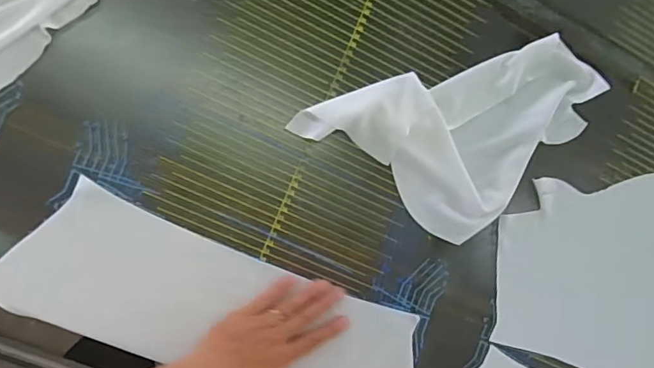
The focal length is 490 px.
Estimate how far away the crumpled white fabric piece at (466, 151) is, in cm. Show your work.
Edge pixels: (560, 37), (401, 200)
Real span: about 26.2 cm
Span in the image = sqrt((560 - 401)^2 + (200 - 37)^2) = 228 px
Distance from the camera = focal length * real span / span in the image = 490 * 26.2 / 228 = 56.3 cm
